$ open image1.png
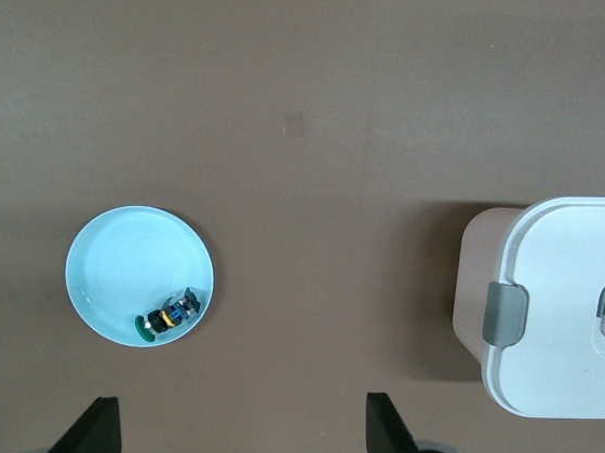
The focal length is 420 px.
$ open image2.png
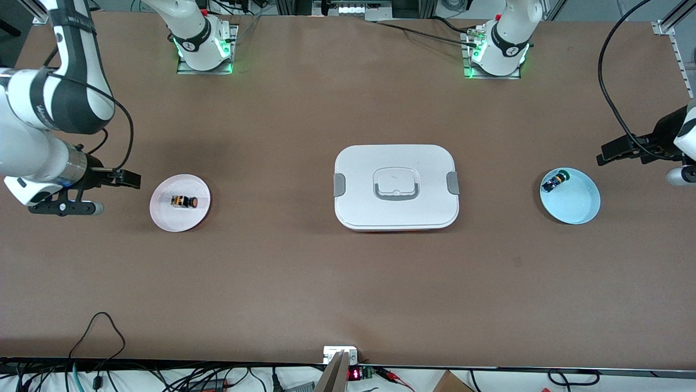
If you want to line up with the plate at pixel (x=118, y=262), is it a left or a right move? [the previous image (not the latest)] left
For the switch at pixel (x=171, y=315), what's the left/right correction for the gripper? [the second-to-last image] 0.115 m left
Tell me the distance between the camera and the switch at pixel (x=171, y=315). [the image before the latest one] 0.515 m
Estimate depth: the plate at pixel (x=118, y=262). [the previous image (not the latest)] 0.537 m
